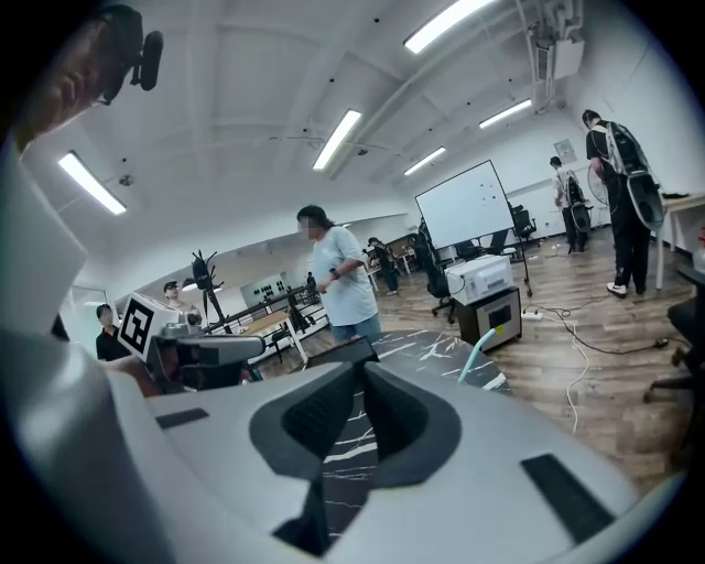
the surface at (396, 139) or the surface at (375, 328) farther away: surface at (396, 139)
the straw camera distance (m): 0.24
range to the surface at (245, 185) (m): 2.85
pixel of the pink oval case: Not visible.
